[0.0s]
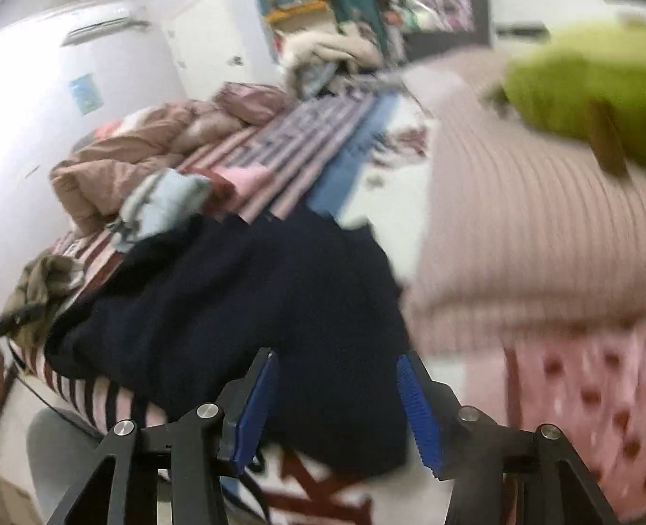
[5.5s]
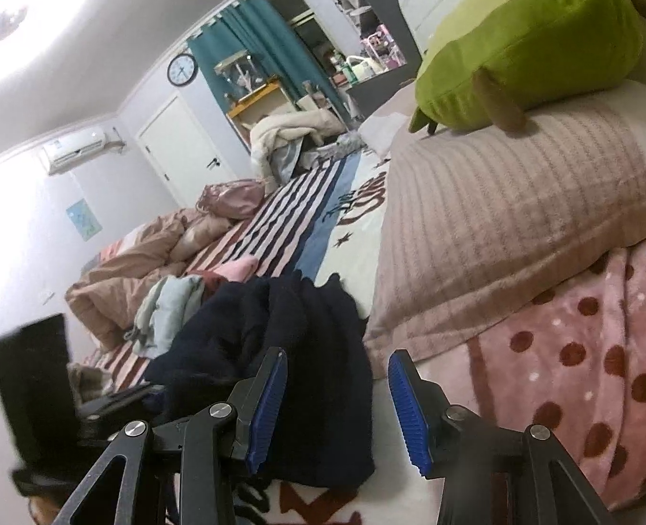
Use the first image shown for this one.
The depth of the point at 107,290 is 300 mm.
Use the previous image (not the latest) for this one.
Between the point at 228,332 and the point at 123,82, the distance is 3390 mm.
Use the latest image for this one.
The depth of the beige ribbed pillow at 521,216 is 168 mm.
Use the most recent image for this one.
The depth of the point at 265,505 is 174 mm.
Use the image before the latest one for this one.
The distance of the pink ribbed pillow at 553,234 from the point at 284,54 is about 1958 mm.
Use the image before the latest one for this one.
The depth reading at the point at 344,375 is 188 mm.
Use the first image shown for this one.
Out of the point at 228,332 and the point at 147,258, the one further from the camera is the point at 147,258.
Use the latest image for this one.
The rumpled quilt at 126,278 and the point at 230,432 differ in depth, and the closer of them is the point at 230,432.
